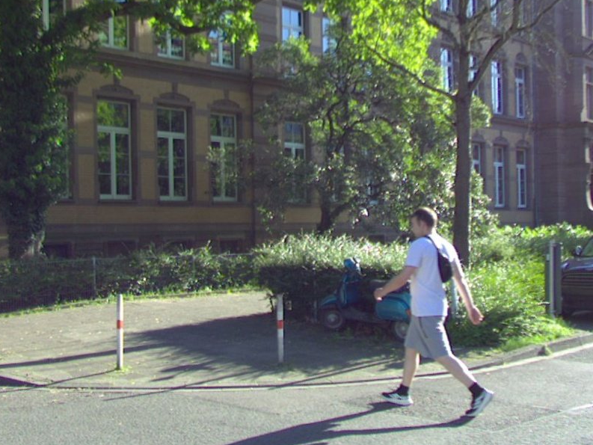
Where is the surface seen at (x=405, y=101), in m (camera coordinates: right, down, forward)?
(3.00, -3.32, 21.56)

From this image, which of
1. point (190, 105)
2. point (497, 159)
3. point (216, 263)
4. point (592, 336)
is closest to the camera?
point (592, 336)

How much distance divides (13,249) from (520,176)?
30172mm

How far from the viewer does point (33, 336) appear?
10493mm

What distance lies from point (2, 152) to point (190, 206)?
9.42m

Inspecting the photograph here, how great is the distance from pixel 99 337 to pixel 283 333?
2.58m

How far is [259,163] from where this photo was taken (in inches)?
1040

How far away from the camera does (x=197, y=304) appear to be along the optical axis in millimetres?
13690

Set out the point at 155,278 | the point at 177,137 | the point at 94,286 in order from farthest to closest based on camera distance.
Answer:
the point at 177,137 → the point at 155,278 → the point at 94,286

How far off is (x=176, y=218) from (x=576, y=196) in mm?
24810

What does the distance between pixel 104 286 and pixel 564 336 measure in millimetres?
8537

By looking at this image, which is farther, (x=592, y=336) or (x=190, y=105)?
(x=190, y=105)

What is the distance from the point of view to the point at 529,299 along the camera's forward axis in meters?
10.6

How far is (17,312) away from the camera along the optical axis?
41.8ft

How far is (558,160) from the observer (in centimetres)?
4049

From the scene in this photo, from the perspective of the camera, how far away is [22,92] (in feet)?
51.5

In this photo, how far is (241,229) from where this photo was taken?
25.7 meters

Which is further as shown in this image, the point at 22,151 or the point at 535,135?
the point at 535,135

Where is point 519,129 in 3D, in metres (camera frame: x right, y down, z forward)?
(11.23, -4.65, 39.72)

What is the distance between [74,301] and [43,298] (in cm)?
58

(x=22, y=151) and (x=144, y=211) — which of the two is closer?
(x=22, y=151)

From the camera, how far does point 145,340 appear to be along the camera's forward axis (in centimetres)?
1001

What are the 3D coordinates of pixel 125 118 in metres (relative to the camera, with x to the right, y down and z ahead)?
(-5.35, -3.15, 22.77)
